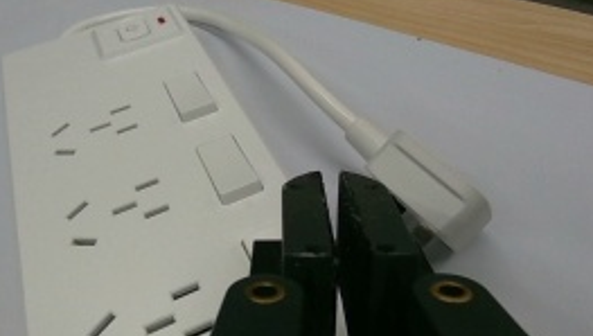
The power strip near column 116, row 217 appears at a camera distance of 152 mm.
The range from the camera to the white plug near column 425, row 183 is 141 mm.
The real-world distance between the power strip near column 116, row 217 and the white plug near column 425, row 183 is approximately 94 mm.
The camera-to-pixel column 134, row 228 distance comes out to 148 mm.
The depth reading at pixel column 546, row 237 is 164 mm.
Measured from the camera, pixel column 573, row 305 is 147 mm away.
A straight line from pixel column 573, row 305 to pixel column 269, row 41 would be 149 mm long.
